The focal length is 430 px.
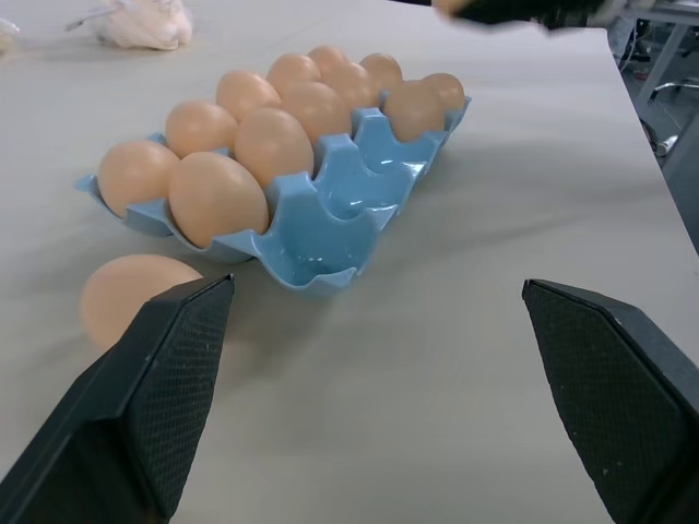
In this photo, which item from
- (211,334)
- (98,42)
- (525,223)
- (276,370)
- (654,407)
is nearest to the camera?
(654,407)

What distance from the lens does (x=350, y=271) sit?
16.4cm

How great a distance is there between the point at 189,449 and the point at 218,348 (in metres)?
0.02

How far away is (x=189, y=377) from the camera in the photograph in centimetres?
7.5

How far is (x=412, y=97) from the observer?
273mm

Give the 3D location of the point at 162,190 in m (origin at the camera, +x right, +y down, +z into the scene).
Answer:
(-0.082, -0.033, 0.193)

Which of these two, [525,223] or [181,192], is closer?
[181,192]

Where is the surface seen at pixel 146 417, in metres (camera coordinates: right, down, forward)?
(-0.028, 0.022, 0.061)

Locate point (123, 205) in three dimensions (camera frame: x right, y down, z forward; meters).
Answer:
(-0.100, -0.026, 0.194)

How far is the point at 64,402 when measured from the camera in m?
0.06

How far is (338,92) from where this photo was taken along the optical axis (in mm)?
282

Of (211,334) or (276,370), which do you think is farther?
(276,370)

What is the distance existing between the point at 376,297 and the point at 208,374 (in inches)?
4.83

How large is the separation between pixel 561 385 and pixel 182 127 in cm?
21.1

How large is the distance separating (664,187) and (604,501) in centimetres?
31.2

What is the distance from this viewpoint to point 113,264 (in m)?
0.15

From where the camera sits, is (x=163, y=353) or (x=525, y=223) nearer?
(x=163, y=353)

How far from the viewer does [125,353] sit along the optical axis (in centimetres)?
6.5

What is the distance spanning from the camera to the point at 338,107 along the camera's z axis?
0.814 ft

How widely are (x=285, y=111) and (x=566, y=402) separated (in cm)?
19.2

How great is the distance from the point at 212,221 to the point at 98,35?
398 mm

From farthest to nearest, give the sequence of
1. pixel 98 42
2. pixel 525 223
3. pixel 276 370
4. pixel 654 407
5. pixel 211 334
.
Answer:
pixel 98 42 → pixel 525 223 → pixel 276 370 → pixel 211 334 → pixel 654 407

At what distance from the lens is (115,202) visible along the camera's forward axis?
19.5 cm
